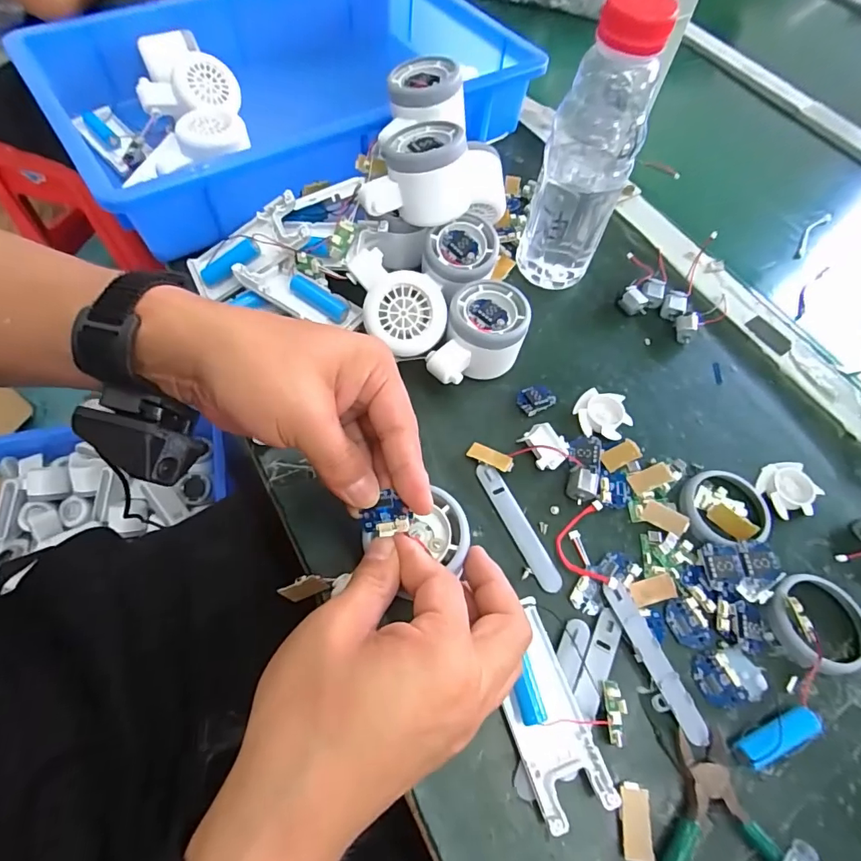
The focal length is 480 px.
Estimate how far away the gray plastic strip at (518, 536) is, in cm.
32.1
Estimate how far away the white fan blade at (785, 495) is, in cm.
34.6
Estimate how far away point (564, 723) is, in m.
0.257
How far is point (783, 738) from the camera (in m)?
0.258
